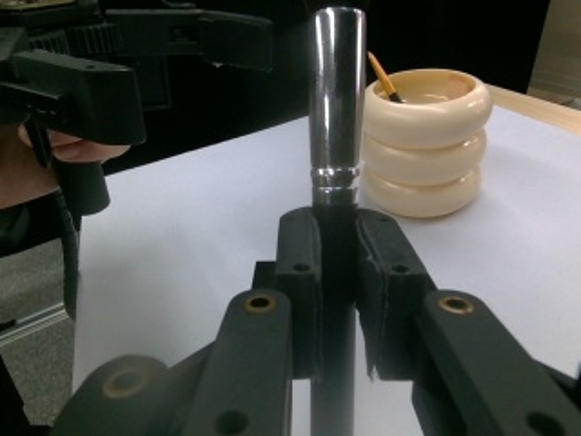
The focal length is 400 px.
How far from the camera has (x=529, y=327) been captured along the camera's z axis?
0.23 meters

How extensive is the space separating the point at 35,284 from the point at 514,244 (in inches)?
68.50

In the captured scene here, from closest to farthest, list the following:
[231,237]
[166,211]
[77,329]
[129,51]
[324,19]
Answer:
[324,19], [129,51], [77,329], [231,237], [166,211]

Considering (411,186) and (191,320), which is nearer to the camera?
(191,320)

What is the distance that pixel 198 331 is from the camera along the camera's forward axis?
10.71 inches

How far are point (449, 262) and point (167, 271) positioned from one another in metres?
0.22

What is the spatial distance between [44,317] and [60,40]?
1507mm

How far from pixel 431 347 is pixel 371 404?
0.17 meters

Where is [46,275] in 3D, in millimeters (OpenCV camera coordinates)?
(-976, 229, 1589)

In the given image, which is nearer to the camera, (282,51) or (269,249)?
(269,249)

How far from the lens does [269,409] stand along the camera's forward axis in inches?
1.82

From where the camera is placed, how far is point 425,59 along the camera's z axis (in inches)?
40.36

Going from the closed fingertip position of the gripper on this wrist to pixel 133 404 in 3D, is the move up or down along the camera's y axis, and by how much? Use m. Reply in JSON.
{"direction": "down", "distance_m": 0.018}

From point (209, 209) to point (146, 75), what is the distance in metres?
0.20

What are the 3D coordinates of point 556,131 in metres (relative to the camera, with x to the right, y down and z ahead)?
(0.281, -0.091, 0.407)

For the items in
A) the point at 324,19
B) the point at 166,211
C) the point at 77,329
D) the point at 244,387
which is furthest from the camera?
the point at 166,211

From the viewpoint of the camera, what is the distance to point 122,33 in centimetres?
18.5

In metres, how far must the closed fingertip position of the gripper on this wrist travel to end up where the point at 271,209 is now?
0.27

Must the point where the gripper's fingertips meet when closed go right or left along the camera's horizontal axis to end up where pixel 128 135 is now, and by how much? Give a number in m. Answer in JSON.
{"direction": "left", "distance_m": 0.061}

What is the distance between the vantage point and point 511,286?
25.7cm

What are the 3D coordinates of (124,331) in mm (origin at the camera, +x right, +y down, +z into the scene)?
(-118, 81, 283)

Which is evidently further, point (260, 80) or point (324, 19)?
point (260, 80)

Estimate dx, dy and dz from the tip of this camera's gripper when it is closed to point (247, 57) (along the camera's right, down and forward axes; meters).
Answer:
(-0.033, -0.087, 0.086)

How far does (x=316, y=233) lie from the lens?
0.08m

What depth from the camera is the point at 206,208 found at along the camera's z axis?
0.40 metres

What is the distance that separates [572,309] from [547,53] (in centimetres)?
152.0

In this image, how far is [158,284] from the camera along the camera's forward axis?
318mm
